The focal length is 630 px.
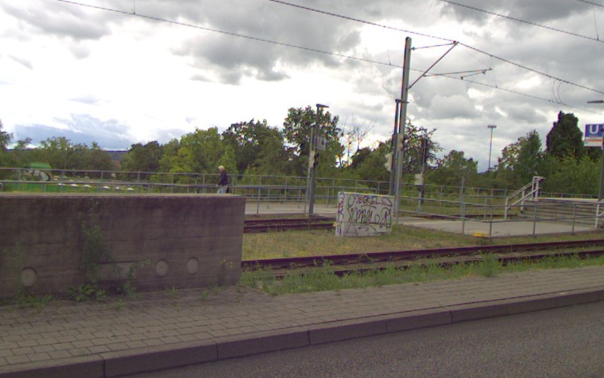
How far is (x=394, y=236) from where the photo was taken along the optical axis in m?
18.6

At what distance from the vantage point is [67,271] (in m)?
6.17

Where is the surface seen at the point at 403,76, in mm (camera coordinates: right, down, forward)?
(4421, -4850, 28931)

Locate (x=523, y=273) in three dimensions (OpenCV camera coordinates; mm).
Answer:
(3118, 1157, 9550)

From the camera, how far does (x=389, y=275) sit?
999 cm

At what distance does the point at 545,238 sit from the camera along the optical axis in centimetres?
1951

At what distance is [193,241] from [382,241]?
1102cm

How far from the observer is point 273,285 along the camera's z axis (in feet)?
25.7

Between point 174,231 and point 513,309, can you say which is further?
point 513,309

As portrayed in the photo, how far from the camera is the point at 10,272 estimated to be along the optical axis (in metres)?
5.72

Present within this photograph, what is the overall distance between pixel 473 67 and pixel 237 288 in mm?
21783

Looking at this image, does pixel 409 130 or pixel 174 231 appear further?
pixel 409 130

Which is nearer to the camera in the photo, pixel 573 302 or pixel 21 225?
pixel 21 225

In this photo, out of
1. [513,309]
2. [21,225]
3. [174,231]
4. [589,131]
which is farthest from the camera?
[589,131]

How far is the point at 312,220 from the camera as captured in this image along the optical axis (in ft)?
68.5

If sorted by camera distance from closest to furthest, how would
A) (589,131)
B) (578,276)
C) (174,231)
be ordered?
1. (174,231)
2. (578,276)
3. (589,131)

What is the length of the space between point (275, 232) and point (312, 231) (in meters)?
1.12

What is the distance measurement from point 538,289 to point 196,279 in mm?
4412

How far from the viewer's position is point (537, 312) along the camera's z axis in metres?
7.85

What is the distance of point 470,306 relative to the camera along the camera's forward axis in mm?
7450

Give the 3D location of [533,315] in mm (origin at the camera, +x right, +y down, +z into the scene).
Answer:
(2589, 1384, 7603)

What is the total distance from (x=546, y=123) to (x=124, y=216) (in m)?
81.2

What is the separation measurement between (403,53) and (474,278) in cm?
2134
